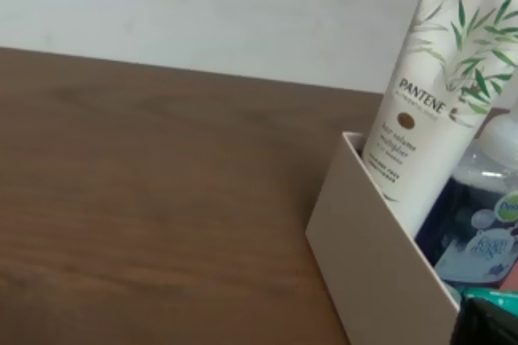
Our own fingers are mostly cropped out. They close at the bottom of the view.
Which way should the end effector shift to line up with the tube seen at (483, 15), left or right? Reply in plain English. My answer: right.
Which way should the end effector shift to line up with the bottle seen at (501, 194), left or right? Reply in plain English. My answer: right.
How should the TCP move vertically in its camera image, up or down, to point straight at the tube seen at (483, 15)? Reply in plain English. In the picture, up.
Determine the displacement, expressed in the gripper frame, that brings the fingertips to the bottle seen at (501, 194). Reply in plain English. It's 19.0 cm to the right, 9.5 cm down and 20.1 cm forward in the gripper's frame.
